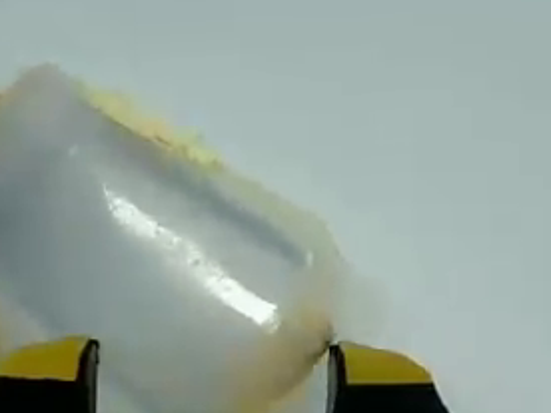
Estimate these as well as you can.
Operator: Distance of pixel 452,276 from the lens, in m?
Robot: 0.196
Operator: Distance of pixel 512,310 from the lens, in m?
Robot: 0.187
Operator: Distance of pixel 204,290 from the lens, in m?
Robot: 0.174
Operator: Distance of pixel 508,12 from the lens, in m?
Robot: 0.239
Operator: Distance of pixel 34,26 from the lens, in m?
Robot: 0.277
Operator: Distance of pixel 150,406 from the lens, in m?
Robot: 0.181
